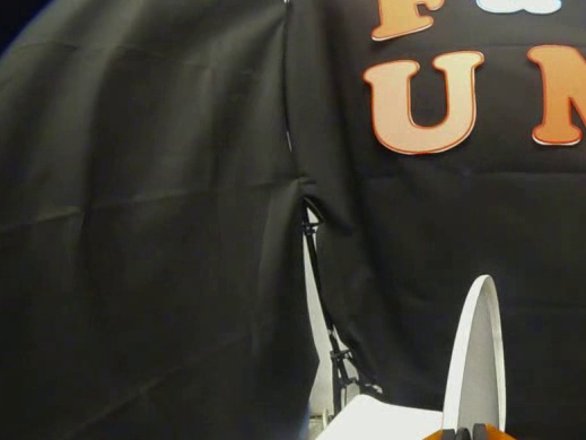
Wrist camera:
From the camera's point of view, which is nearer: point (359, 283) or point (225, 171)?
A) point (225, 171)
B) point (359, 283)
A

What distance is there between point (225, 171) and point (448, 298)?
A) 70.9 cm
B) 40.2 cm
A

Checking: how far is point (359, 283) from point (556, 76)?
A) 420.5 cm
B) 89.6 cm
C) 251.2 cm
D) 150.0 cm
B

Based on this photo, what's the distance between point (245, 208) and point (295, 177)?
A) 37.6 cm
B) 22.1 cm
B

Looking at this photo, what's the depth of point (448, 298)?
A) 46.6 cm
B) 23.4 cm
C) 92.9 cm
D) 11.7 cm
C

